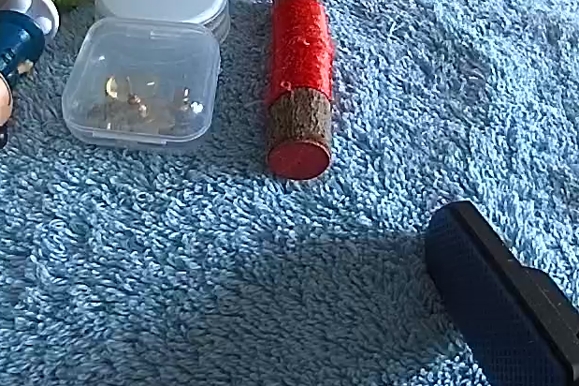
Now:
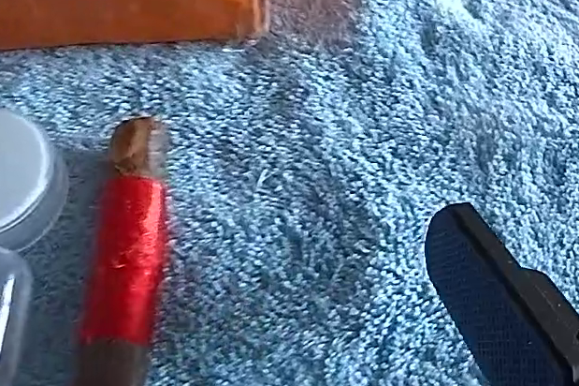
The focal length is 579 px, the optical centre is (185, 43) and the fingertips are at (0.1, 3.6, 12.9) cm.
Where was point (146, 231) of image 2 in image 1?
[320, 29]
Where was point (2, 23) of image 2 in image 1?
out of view
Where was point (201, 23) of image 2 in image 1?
out of view
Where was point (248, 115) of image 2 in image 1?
out of view
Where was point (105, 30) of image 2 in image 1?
out of view
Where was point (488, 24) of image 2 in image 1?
out of view
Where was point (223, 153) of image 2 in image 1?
[358, 13]
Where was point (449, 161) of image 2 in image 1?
[528, 37]
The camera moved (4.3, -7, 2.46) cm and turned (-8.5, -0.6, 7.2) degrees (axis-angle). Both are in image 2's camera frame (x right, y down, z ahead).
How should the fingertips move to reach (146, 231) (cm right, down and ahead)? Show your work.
Same point in image 1: (320, 29)
Lens distortion: small
Without the rotation = (320, 29) rotated by (8.5, 0.6, -7.2) degrees = (320, -75)
Parallax in y = -75 - 231 = -306 px
Pixels from centre = -75 - 43 = -118 px
Depth = (focal length × move down - pixels from centre × move ahead) / parallax = (579 × (-7) - (-118) × 2.46) / (-306) = (-4053 - (-290.28)) / (-306) = -3762.72 / (-306) = 12.3 cm
Right of the camera = (x - centre x) × depth / focal length = (146 - 185) × 12.3 / 579 = -0.8 cm
Down from the camera = (y - centre y) × depth / focal length = (231 - 43) × 12.3 / 579 = 4.0 cm
Offset = (right, down, depth) - fingertips = (-0.8, 4.0, 12.3) - (0.1, 3.6, 12.9) = (-0.9, 0.4, -0.6) cm
Would closing now pinch that exact spot? yes
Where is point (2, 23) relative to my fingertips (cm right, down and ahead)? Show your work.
Same point in image 1: out of view, so can't triangulate
Depth ≈ 16.3 cm
Right of the camera ≈ -5.4 cm
Down from the camera ≈ -0.6 cm
Offset = (right, down, depth) - fingertips = (-5.4, -0.6, 16.3) - (0.1, 3.6, 12.9) = (-5.5, -4.2, 3.4) cm
Would closing now pinch that exact spot? no
